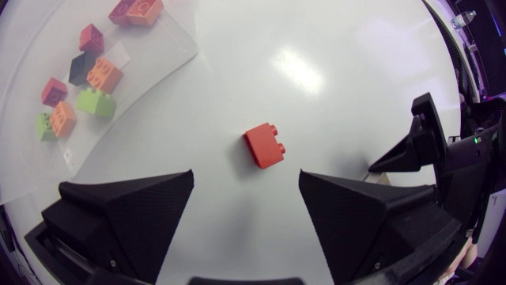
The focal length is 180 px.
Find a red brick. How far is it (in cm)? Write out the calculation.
Location: (265, 146)
Endpoints: (257, 126), (273, 164)
Size in pixels = √((273 - 257)² + (164 - 126)²) = 41 px
Physical size ≈ 3.1 cm
Depth = focal length · physical size / size in pixels = 180 · 3.1 / 41 = 13.6 cm
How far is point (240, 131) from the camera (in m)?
0.16
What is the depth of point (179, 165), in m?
0.16
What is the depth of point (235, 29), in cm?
17.4
